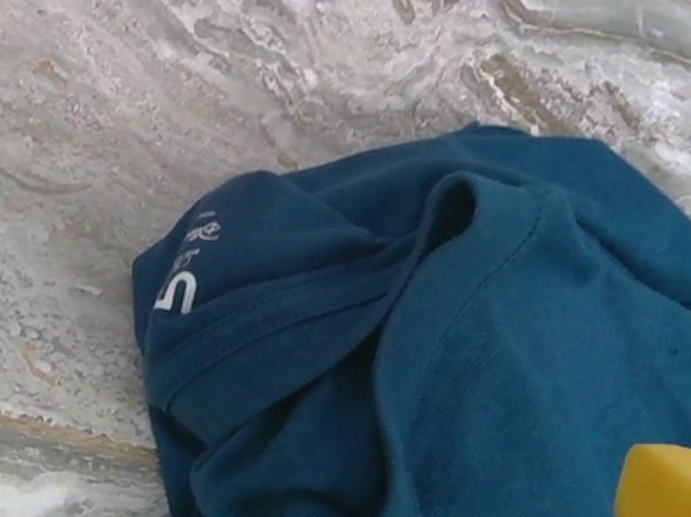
is it lined up with the t-shirt located at (465, 385) within 0.04 m or not
A) Yes
B) No

B

What distance along the pointing axis separates the jaws from the t-shirt located at (465, 385)?
A) 0.035 m
B) 0.070 m

B

